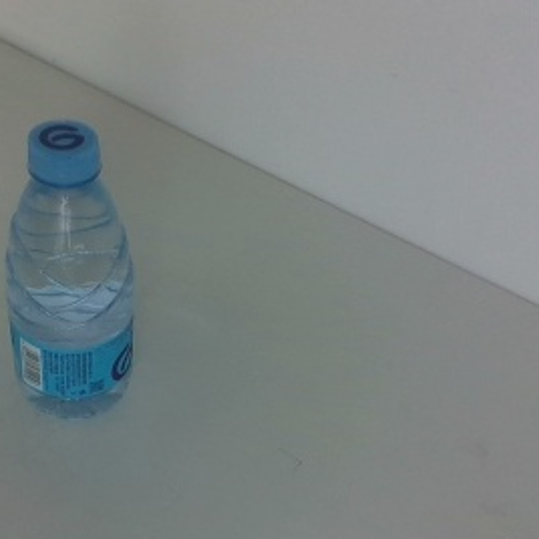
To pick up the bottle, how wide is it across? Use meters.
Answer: 0.060
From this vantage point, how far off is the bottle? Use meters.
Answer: 0.427
